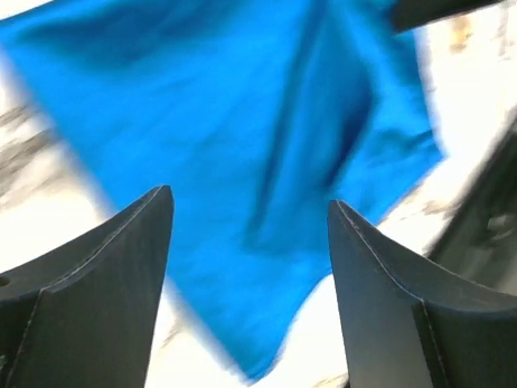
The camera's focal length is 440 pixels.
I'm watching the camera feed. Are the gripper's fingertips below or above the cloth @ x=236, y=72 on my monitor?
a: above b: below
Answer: b
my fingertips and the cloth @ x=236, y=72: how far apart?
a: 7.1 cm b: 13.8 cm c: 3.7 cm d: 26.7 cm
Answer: b
